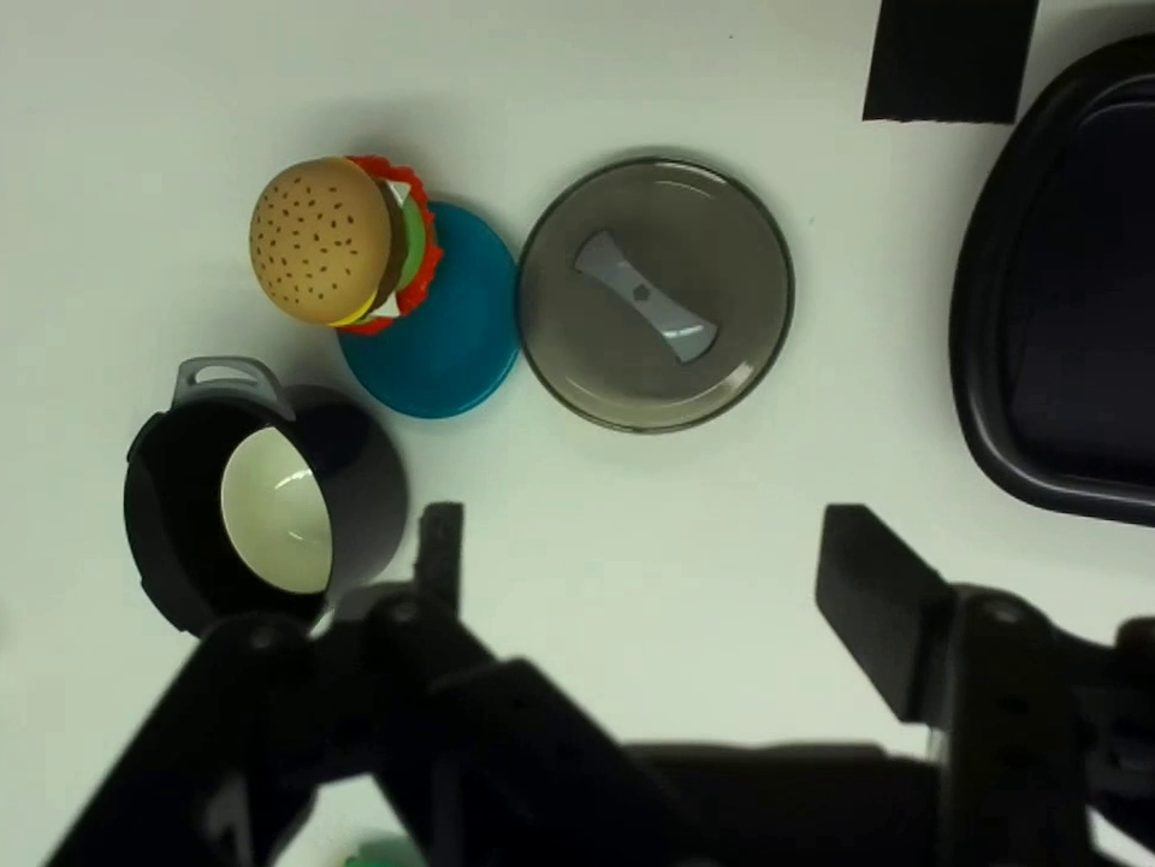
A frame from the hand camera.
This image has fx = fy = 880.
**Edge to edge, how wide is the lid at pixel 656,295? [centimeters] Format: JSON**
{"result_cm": 11.5}

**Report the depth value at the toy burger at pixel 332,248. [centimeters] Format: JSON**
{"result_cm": 36.3}

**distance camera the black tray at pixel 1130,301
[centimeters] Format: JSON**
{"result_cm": 31.1}

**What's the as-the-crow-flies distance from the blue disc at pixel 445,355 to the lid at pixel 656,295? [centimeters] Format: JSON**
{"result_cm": 10.2}

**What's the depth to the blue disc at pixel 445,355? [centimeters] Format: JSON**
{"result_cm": 41.6}

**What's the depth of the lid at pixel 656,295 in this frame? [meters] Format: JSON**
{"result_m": 0.375}

